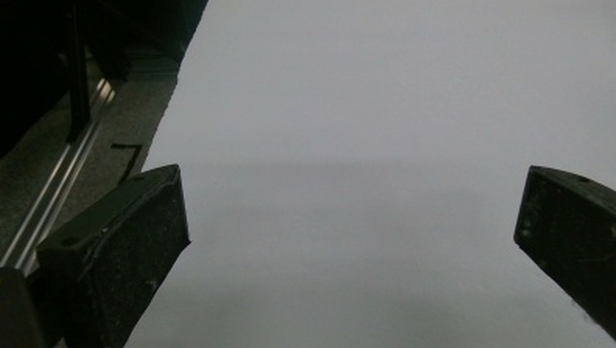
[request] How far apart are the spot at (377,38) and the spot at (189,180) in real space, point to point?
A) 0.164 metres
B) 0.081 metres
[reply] A
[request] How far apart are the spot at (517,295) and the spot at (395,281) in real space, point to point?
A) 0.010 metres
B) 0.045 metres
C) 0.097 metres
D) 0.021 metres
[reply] B
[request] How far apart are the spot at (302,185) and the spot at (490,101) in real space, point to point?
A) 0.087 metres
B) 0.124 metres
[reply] B
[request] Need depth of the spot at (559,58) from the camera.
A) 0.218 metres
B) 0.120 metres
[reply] A
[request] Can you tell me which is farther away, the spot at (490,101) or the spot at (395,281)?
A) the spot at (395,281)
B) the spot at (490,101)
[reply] B
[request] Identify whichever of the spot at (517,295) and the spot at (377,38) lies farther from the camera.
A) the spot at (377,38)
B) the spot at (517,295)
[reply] A
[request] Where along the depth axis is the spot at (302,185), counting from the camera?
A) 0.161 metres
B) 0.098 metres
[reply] A
